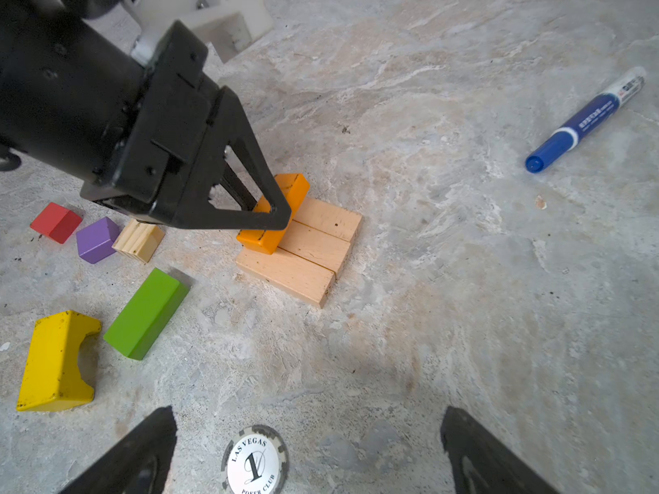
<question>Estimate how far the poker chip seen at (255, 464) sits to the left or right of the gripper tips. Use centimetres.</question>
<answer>2.8 centimetres left.</answer>
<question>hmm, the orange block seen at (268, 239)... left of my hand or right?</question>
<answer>Left.</answer>
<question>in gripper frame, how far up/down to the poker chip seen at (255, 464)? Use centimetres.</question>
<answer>8.7 centimetres down.</answer>
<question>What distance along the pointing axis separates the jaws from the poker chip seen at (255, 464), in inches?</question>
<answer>Approximately 1.5 inches.</answer>
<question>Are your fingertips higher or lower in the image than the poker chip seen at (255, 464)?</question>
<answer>Higher.</answer>
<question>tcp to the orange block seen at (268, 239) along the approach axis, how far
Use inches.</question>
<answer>Approximately 4.6 inches.</answer>
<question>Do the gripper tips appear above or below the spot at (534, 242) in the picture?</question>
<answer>Below.</answer>
